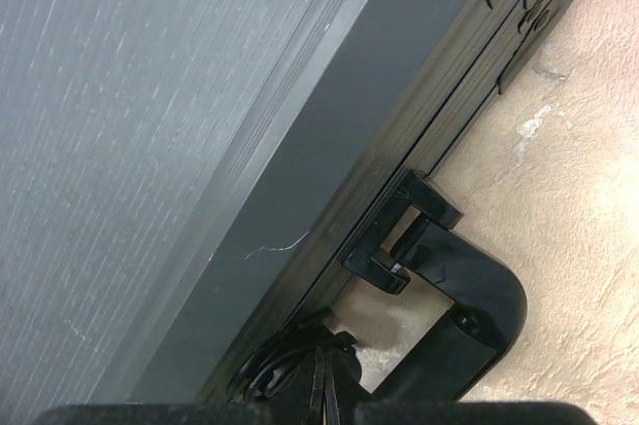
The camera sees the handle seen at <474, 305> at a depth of 14.7cm.
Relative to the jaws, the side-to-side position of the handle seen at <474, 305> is 5.0cm right.
